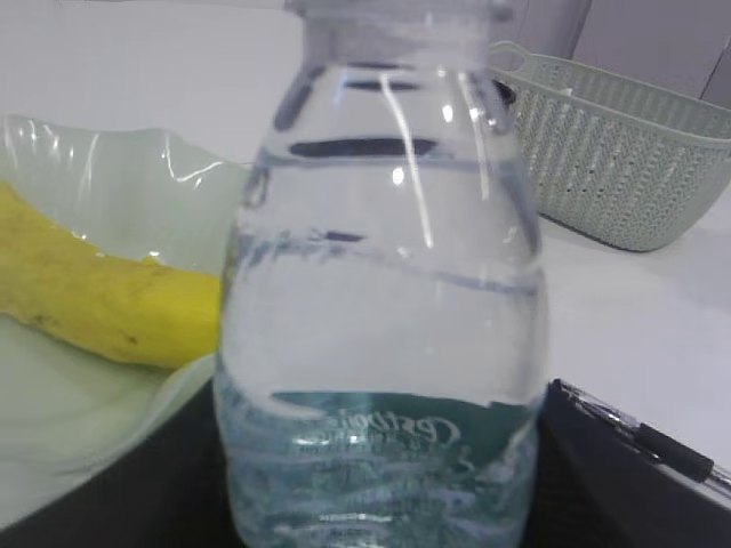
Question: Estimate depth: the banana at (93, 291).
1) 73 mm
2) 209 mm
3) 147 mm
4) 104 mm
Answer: 2)

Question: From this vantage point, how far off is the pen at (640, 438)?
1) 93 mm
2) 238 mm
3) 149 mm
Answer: 2)

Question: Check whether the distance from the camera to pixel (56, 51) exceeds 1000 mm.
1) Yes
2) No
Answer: 2)

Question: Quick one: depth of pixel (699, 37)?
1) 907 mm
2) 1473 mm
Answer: 2)

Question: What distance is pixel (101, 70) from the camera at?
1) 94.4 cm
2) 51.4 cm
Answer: 2)

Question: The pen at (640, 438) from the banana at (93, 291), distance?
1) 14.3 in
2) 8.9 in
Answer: 2)

